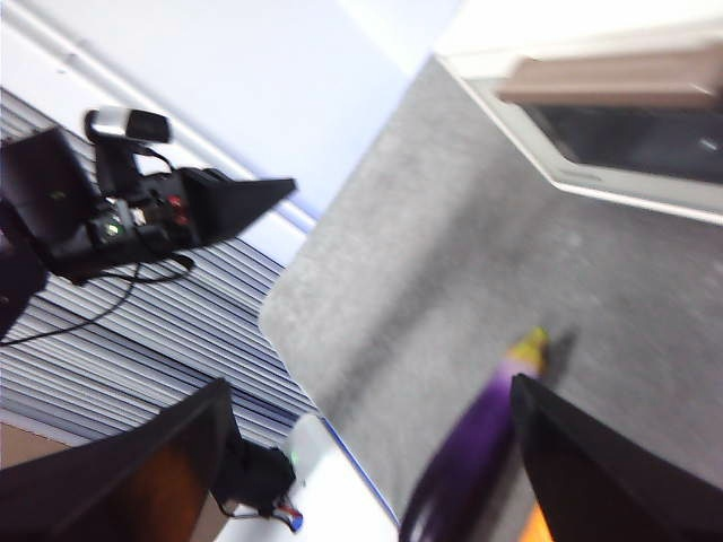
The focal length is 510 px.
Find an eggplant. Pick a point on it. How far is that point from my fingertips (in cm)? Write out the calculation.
Where the fingertips would meet: pixel (374, 391), depth ≈ 12.3 cm
Eggplant: pixel (481, 440), depth ≈ 38.7 cm
Ahead = object depth − fingertip depth = 38.7 − 12.3 = 26.4 cm
Right of the fingertips ≈ 8.3 cm
Down from the fingertips ≈ 10.1 cm
Straight-line distance = √(ahead² + right² + down²) = √(26.4² + 8.3² + 10.1²) = 29.5 cm
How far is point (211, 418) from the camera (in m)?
0.109
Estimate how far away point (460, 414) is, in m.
0.452
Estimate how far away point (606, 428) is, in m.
0.094
